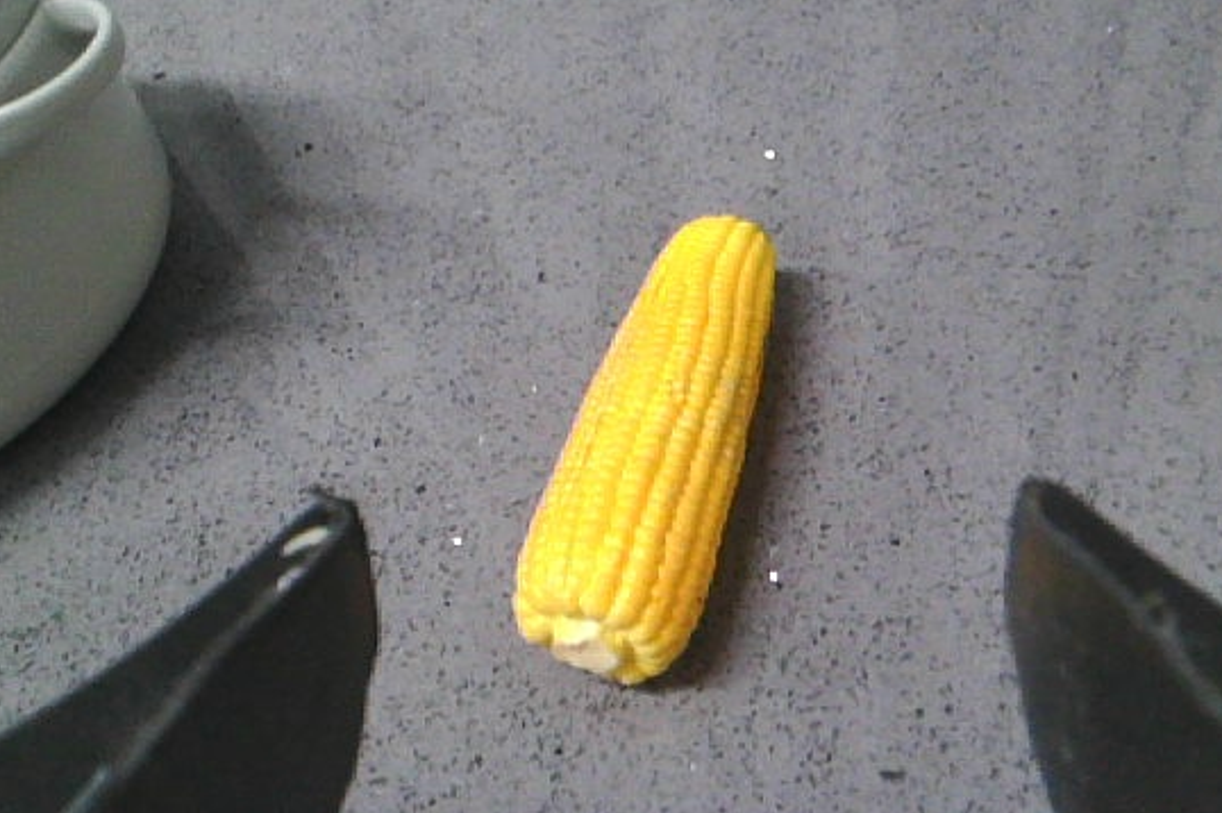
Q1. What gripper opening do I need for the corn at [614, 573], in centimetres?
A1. 4.8 cm

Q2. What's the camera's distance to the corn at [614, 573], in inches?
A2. 10.9 in.

